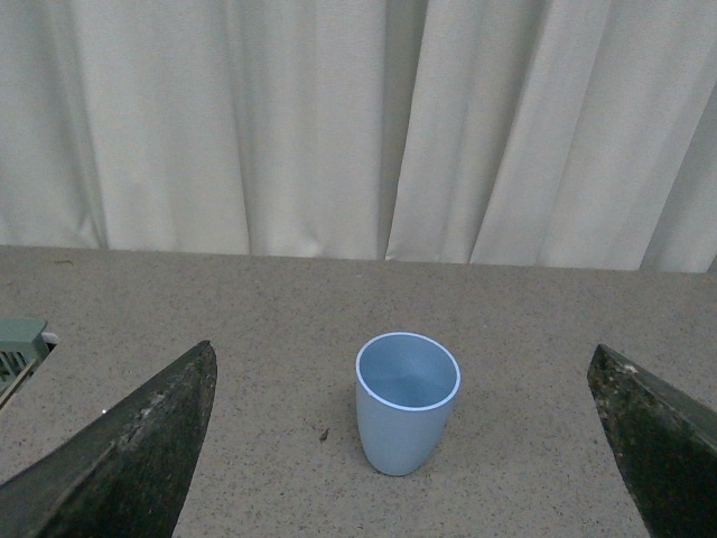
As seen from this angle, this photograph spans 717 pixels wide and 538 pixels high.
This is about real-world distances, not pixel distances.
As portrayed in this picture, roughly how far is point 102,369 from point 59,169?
316 millimetres

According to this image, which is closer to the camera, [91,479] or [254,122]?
[91,479]

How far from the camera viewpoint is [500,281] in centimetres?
64.3

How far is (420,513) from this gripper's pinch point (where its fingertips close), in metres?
0.305

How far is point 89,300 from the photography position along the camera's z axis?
55.5 centimetres

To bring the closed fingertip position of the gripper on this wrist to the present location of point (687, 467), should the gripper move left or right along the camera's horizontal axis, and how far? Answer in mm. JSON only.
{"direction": "right", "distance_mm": 44}

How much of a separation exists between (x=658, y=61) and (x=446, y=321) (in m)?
0.400

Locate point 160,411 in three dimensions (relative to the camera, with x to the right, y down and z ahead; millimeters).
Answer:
(-34, 23, 76)

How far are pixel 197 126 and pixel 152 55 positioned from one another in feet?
0.294

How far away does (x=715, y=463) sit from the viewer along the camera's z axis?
2.68 inches

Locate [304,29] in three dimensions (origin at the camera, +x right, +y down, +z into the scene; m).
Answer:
(-0.061, -0.281, 0.508)

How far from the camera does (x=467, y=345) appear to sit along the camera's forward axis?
1.709ft

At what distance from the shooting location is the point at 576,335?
1.806 ft

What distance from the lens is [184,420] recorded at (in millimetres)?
84

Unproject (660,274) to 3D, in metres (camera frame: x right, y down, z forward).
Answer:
(0.470, -0.003, 0.688)

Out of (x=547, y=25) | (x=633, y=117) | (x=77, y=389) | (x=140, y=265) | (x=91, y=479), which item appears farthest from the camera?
(x=140, y=265)

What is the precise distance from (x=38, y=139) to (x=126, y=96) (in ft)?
0.466

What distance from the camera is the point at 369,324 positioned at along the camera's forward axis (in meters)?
0.544

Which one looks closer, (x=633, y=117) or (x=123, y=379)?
(x=123, y=379)

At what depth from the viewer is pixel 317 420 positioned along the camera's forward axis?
16.47 inches

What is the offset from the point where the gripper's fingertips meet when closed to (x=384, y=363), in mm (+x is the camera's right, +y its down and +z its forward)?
(13, 56, 278)

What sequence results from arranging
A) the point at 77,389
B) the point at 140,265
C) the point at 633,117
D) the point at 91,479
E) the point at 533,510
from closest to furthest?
the point at 91,479 < the point at 533,510 < the point at 77,389 < the point at 633,117 < the point at 140,265

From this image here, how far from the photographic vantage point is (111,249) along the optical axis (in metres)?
0.661

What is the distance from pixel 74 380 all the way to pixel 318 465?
26.7 centimetres

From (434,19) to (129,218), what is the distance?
0.479 m

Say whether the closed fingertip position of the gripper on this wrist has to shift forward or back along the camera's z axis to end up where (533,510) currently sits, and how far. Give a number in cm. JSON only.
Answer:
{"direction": "forward", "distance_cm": 25.7}

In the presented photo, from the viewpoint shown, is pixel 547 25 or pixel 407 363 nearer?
pixel 407 363
